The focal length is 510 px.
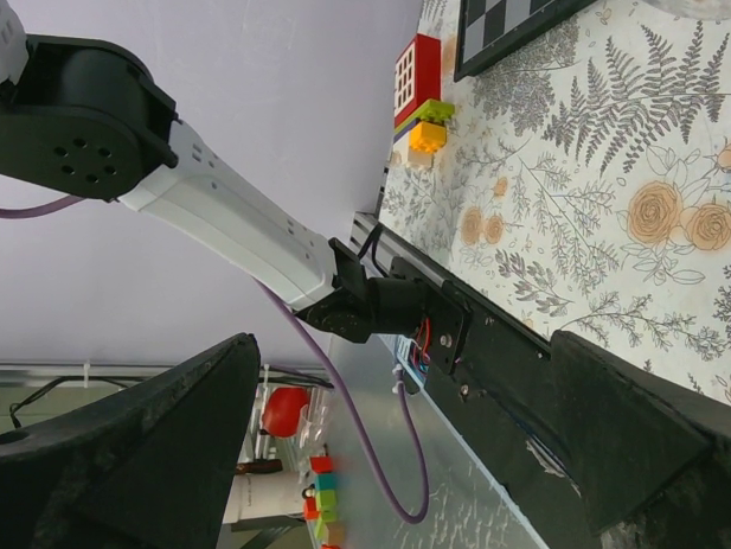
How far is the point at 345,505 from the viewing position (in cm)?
77.2

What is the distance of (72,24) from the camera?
0.664 metres

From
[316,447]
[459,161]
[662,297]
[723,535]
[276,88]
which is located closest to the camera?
[723,535]

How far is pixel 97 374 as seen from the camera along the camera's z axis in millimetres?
790

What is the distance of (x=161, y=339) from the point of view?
831mm

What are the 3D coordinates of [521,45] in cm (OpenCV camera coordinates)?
(13.8, -20.2, 44.2)

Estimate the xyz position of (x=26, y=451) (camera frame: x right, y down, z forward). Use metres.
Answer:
(-0.044, 0.023, 0.069)

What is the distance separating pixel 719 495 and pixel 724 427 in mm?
13

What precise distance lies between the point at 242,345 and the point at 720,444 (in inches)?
4.31

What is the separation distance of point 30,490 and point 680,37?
1.223ft

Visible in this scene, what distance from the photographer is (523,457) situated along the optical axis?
1.296ft

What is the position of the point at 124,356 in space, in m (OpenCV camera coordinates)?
(-0.372, 0.127, 0.823)

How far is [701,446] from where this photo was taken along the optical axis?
0.070m

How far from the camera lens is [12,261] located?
0.735 m

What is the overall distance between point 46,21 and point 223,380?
2.362 ft

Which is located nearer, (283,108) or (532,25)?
(532,25)

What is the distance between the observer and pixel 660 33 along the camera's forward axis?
1.026 feet

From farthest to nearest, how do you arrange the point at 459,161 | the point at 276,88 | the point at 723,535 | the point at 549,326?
the point at 276,88, the point at 459,161, the point at 549,326, the point at 723,535

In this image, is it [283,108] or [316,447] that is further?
[316,447]

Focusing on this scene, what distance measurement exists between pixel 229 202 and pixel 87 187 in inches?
3.70

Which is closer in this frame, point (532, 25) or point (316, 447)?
point (532, 25)

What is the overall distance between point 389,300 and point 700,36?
35.1 centimetres

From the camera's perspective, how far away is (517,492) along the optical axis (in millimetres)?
397
